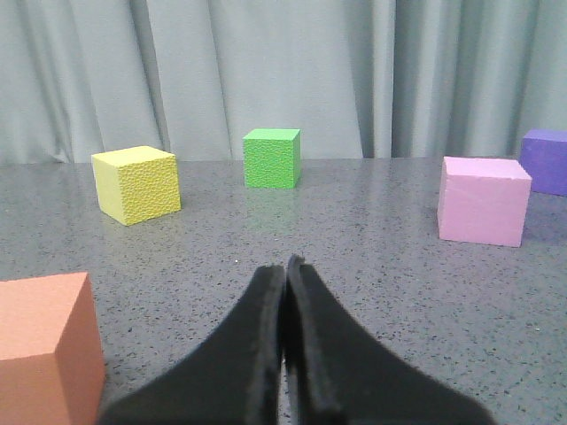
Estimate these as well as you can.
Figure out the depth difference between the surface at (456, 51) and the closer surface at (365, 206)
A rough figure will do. ~0.18 metres.
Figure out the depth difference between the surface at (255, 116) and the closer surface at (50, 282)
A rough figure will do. ~0.43 metres.
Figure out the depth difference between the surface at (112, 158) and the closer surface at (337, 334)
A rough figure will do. ~0.34 metres.
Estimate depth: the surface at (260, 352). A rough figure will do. ~0.07 metres.
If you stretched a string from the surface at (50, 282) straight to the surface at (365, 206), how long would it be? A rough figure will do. ~0.32 metres.
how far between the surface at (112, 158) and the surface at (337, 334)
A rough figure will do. ~0.39 metres.
